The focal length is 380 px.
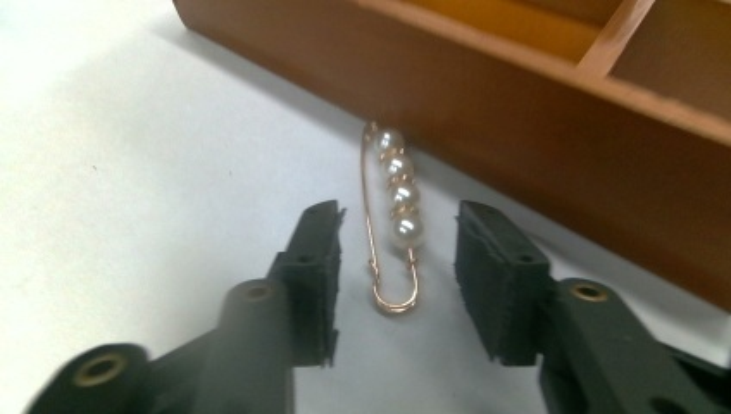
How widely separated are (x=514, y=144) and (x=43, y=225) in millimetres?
167

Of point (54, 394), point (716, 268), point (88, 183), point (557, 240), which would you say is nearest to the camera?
point (54, 394)

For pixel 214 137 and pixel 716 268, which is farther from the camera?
pixel 214 137

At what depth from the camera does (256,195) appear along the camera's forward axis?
0.139 meters

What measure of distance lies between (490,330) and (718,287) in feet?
0.250

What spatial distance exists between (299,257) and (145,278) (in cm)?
7.9

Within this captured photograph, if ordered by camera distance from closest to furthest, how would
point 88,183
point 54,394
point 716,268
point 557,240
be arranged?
point 54,394 < point 716,268 < point 557,240 < point 88,183

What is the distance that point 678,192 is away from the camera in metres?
0.092

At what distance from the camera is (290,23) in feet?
0.469

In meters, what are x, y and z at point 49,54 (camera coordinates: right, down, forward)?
(-0.166, -0.080, 0.196)

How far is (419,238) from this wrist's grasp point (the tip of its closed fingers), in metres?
0.015

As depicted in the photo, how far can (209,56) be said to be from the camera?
18.8cm

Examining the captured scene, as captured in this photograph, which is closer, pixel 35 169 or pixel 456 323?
pixel 456 323

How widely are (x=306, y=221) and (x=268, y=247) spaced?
4.5 centimetres

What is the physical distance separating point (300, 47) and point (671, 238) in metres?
0.140

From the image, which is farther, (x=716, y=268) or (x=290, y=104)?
(x=290, y=104)

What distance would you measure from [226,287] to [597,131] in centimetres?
11.5

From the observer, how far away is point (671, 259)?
107 millimetres

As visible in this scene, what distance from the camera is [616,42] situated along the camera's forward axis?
9.7 cm

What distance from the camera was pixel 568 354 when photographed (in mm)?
60

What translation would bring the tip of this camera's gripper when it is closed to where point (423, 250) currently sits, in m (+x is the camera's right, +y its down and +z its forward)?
(0.010, 0.008, 0.011)

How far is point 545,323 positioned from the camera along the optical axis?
0.070m

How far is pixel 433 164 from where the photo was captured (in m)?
0.142

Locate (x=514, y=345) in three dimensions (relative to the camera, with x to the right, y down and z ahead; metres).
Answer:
(0.030, 0.028, 0.075)

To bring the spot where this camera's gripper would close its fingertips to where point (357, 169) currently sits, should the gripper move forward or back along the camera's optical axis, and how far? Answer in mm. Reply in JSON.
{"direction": "forward", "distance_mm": 30}

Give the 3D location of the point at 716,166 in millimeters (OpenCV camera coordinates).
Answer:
(78, -9, 82)

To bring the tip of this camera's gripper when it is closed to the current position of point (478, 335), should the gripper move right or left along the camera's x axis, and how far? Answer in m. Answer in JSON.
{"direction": "right", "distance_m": 0.024}
